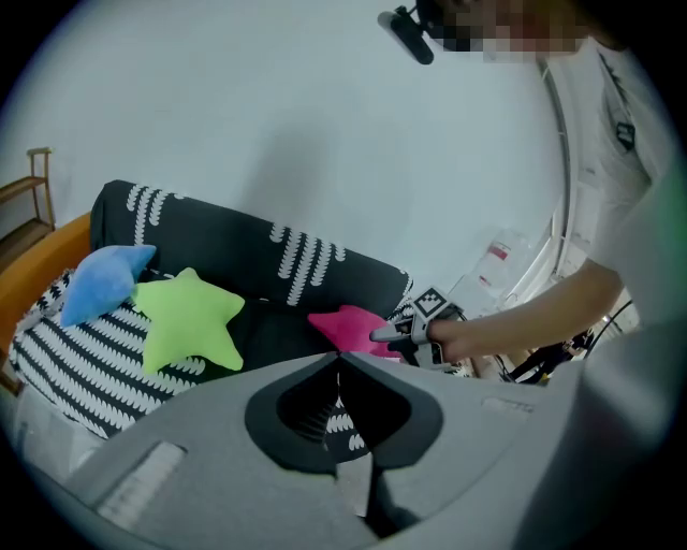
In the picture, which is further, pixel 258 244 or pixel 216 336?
pixel 258 244

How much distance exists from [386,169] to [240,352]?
80.1cm

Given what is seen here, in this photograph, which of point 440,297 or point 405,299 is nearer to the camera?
point 440,297

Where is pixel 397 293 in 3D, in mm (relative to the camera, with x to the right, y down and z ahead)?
(310, 122, 832)

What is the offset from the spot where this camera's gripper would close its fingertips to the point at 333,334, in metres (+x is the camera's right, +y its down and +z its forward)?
(-0.031, 0.172, 0.438)

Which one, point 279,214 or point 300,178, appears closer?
point 300,178

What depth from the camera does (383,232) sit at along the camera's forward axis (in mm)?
696

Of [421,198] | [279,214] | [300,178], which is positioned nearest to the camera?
[300,178]

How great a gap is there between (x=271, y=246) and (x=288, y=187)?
0.219m

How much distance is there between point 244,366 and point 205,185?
60.8cm

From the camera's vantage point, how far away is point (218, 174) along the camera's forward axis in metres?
0.425

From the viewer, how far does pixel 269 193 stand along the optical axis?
511 mm

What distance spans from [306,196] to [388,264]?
50.3 cm

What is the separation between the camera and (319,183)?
0.530m

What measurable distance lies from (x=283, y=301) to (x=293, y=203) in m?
0.385

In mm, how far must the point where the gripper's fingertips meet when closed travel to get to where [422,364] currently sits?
229

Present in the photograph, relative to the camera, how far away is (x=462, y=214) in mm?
730

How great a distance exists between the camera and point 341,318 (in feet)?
1.875

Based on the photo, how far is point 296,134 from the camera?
16.66 inches

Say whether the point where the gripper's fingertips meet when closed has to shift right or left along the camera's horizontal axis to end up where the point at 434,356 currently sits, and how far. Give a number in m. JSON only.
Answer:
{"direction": "right", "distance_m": 0.159}

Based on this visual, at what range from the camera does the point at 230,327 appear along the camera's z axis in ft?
1.454

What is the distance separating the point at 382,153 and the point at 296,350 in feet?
2.501

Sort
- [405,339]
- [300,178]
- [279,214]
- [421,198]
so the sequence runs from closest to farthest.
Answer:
[405,339] < [300,178] < [279,214] < [421,198]

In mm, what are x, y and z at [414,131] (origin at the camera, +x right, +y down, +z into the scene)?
(289, -537, 473)

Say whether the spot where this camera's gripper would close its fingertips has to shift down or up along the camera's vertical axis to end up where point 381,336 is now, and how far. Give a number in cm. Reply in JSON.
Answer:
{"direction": "down", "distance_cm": 8.8}

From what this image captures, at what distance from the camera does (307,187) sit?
530 millimetres

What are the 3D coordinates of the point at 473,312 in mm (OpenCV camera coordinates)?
(935, 286, 919)
